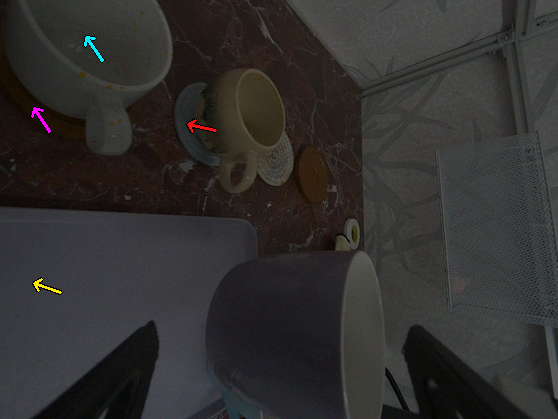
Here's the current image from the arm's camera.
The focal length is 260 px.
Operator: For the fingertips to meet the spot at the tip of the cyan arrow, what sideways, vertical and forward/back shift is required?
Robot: left by 6.9 inches / up by 4.0 inches / forward by 8.2 inches
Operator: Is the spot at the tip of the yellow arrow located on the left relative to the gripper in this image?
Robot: yes
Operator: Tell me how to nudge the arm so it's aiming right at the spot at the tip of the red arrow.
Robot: left by 4.4 inches / up by 0.6 inches
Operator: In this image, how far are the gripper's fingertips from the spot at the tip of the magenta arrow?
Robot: ~10.1 inches
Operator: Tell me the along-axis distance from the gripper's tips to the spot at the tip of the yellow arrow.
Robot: ~3.8 inches
